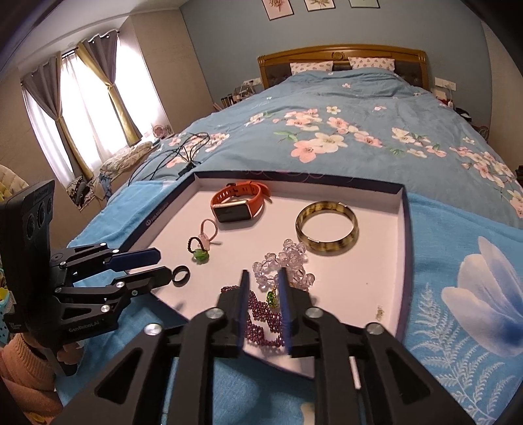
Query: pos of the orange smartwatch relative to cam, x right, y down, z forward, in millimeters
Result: (-39, -17, 224)
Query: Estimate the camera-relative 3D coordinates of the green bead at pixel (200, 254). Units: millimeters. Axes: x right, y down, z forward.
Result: (-65, 29, 202)
